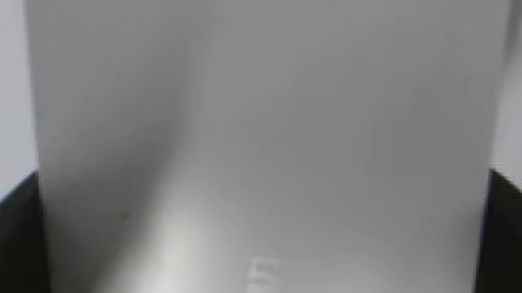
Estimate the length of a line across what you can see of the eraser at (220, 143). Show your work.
Actual span ≈ 6.0 cm
Opposite edges: (37, 143), (490, 143)
Span in the image = 490 − 37 = 453 px
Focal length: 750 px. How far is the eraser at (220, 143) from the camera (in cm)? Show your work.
Depth = focal length × actual span ÷ span in the image = 750 × 6.0 ÷ 453 = 9.9 cm
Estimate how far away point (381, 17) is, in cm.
9.4
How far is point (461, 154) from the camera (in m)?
0.100
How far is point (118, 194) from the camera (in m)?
0.100
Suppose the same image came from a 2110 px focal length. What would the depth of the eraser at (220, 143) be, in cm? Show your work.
Depth = focal length × actual span ÷ span in the image = 2110 × 6.0 ÷ 453 = 27.9 cm
